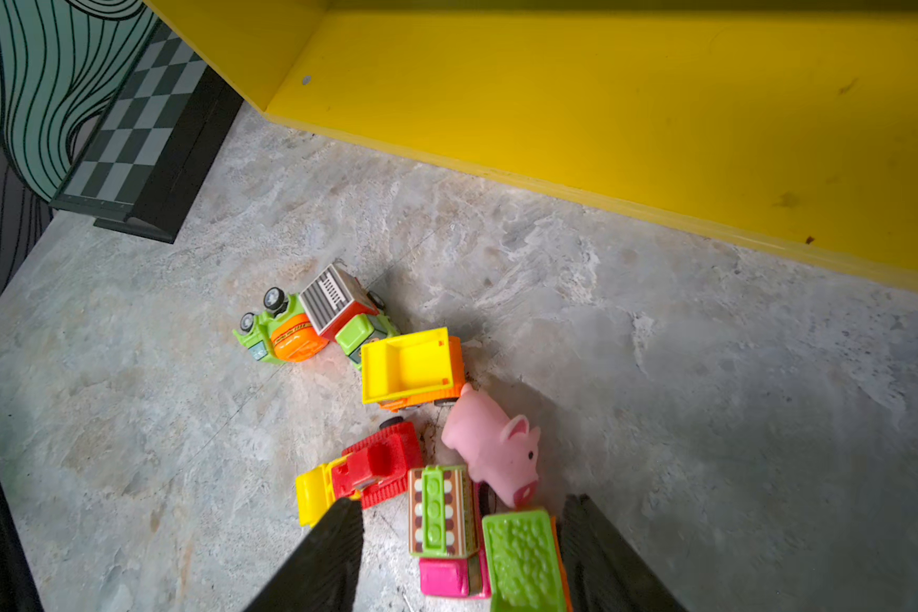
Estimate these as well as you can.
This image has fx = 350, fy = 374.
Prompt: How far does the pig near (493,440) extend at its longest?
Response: 3.9 cm

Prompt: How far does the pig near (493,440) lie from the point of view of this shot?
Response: 13.9 cm

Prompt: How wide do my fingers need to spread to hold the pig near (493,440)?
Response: 2.7 cm

